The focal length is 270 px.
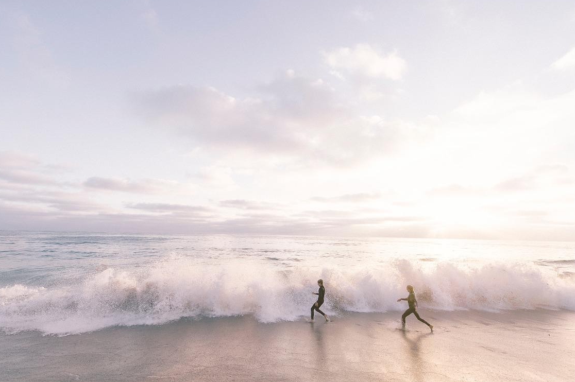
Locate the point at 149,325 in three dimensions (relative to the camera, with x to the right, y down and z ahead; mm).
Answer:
(-6068, 6001, 11885)

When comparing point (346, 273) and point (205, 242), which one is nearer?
point (346, 273)

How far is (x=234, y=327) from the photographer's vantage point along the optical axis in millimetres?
11790

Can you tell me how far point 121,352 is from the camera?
9.00 metres

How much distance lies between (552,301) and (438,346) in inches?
548

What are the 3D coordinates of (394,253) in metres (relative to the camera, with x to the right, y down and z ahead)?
(19.93, 11.84, 49.41)

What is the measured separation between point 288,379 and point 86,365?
6.10 m

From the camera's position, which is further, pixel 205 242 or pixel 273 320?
pixel 205 242

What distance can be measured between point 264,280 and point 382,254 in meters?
34.6

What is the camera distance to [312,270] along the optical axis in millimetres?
19990

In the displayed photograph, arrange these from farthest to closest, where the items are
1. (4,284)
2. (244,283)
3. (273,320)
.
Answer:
(4,284) > (244,283) > (273,320)

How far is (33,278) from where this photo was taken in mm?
19866

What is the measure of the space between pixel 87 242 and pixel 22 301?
4886 cm

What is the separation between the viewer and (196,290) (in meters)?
14.7

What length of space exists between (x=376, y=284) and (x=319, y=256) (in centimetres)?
2178

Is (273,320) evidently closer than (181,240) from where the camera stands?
Yes

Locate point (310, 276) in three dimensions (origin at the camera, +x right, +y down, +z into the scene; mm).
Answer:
(1639, 5976, 18388)

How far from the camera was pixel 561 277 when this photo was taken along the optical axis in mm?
20293

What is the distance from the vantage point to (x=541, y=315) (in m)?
14.7

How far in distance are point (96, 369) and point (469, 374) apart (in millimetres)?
10825

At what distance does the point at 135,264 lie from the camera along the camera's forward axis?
25880 millimetres

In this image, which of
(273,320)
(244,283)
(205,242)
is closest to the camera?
(273,320)

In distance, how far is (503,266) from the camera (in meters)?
20.0
